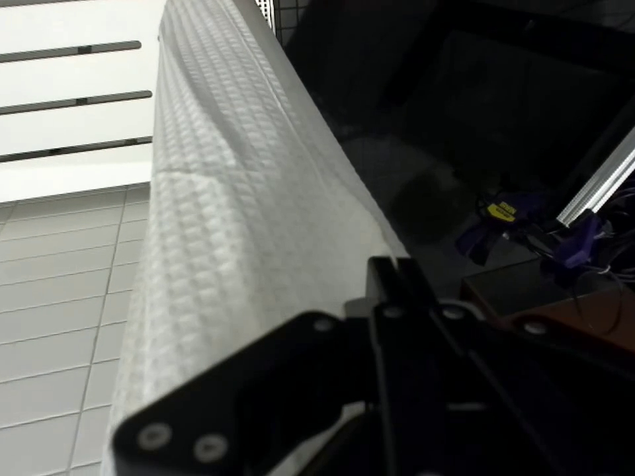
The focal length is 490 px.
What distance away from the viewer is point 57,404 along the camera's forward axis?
590 millimetres

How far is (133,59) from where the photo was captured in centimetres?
92.1

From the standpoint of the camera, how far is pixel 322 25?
142.3 cm

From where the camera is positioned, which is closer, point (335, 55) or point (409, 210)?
point (335, 55)

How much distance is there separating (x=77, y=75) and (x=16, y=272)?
0.382 metres

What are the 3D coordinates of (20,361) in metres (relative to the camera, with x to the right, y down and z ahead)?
(-0.407, 0.170, 0.656)

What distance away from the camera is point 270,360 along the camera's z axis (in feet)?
0.339

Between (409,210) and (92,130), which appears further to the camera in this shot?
(409,210)

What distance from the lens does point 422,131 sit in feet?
5.516

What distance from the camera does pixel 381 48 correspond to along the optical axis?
149.2 centimetres

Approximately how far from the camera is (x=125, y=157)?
3.347 feet

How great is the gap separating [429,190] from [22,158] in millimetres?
1325

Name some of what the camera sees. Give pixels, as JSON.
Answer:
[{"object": "curtain", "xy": [254, 217]}]

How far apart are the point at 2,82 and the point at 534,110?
1.600 metres

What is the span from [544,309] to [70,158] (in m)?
1.720

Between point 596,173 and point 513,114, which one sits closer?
point 596,173

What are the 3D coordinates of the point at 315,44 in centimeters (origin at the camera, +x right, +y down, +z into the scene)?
(-0.7, -57.6, 144.6)

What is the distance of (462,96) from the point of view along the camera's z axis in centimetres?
164.1
